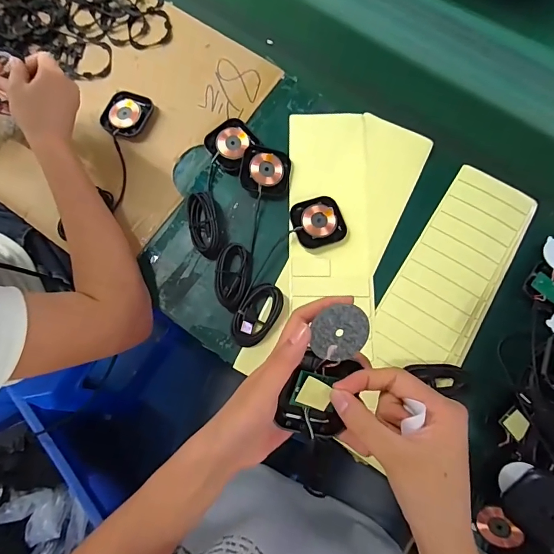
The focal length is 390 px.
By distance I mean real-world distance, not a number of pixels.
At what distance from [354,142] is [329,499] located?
45.2 centimetres

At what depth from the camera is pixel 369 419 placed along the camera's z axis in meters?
0.248

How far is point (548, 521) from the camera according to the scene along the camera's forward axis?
35.2cm

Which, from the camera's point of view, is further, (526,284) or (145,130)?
(145,130)

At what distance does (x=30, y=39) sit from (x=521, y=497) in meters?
0.787

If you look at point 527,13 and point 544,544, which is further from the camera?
point 527,13

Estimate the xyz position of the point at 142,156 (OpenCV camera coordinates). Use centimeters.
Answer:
(-16.9, -15.2, 49.1)

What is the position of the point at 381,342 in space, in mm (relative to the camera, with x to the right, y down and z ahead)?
(117, 73, 433)

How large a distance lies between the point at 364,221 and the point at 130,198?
0.289 metres

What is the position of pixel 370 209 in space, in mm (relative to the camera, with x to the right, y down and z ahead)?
(113, -82, 474)

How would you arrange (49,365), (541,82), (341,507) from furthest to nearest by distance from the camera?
(541,82)
(341,507)
(49,365)

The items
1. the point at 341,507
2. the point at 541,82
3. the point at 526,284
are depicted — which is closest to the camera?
the point at 526,284

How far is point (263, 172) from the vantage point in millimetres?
477

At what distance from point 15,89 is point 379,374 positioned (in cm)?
43.8

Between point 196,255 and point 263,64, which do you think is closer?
point 196,255

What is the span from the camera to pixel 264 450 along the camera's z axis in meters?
0.288

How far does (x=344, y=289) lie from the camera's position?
44.9 centimetres

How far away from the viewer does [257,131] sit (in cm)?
50.7

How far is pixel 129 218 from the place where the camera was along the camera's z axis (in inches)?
18.67

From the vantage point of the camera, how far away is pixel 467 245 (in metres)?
0.457

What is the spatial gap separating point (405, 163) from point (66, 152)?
0.387m

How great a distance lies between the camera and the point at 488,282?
444 mm

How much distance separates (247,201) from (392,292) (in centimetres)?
20.4
